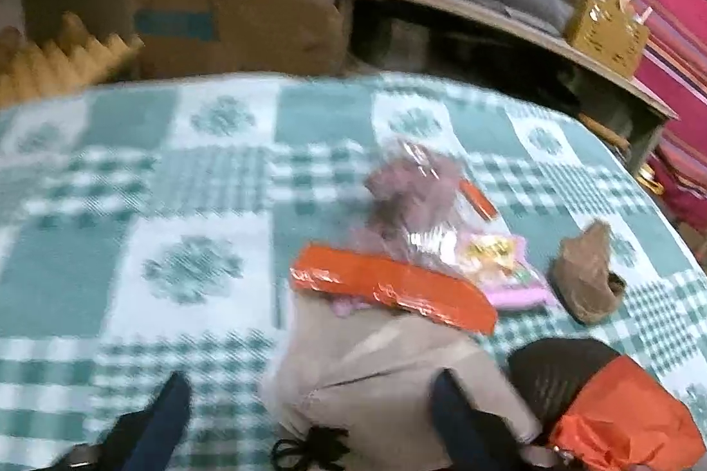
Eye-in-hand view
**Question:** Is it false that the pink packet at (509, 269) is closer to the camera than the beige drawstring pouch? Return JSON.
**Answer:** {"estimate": "yes"}

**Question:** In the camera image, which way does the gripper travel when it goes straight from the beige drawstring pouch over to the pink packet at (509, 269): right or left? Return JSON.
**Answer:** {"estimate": "right"}

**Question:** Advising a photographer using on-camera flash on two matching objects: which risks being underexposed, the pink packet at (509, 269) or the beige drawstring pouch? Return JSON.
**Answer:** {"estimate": "the pink packet"}

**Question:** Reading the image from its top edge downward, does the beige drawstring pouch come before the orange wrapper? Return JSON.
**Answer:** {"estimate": "no"}

